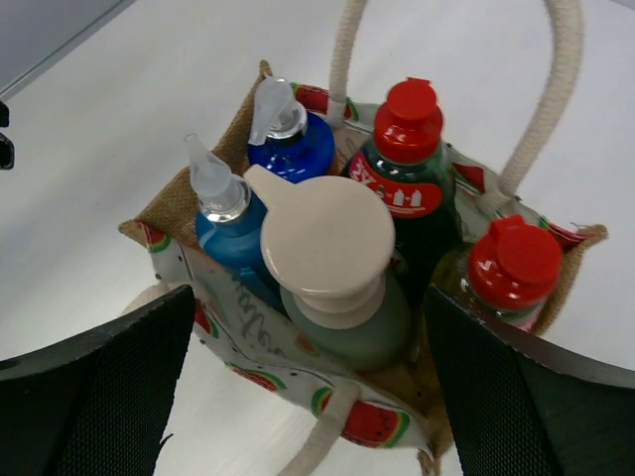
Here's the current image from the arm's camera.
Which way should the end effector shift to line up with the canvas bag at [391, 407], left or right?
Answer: right
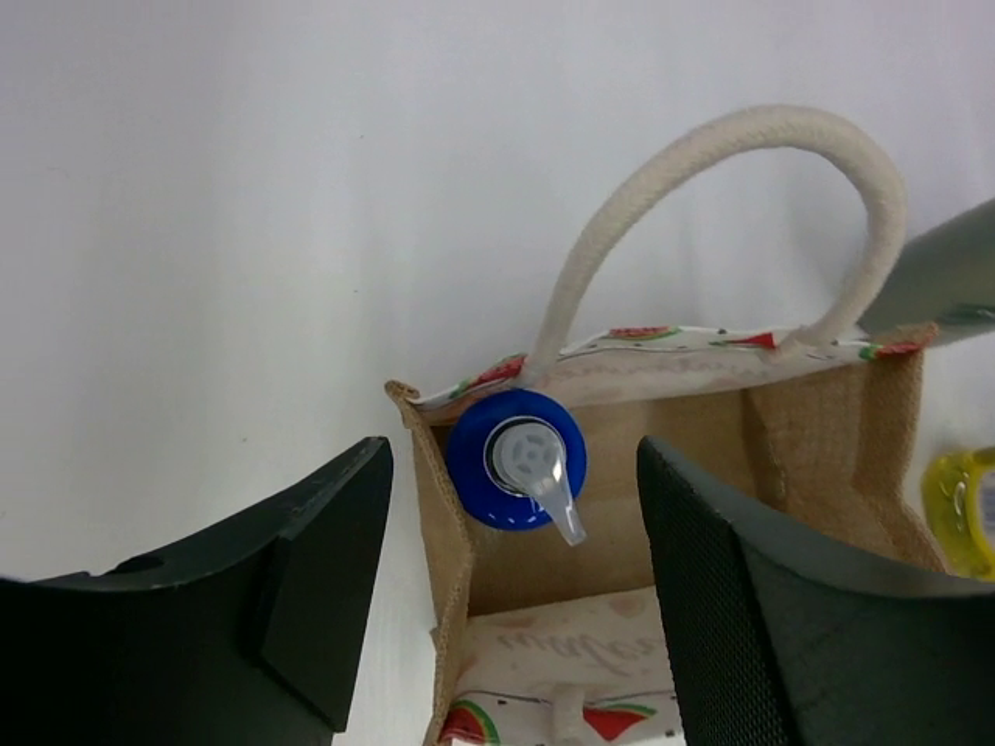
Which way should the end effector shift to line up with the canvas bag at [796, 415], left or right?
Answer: right
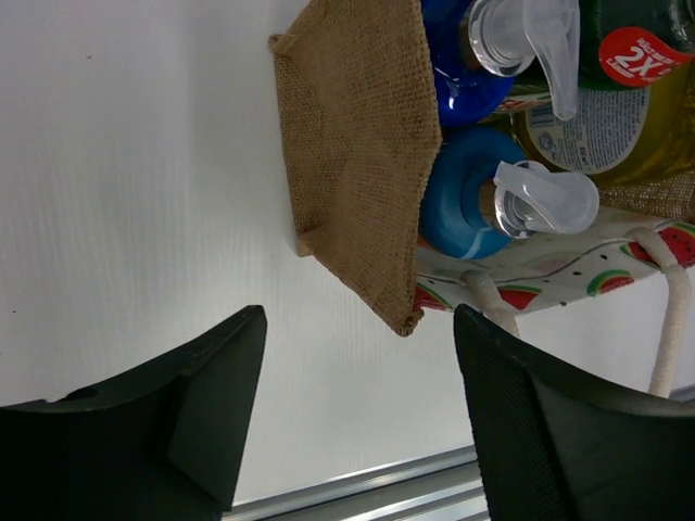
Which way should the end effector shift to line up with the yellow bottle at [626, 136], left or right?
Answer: right
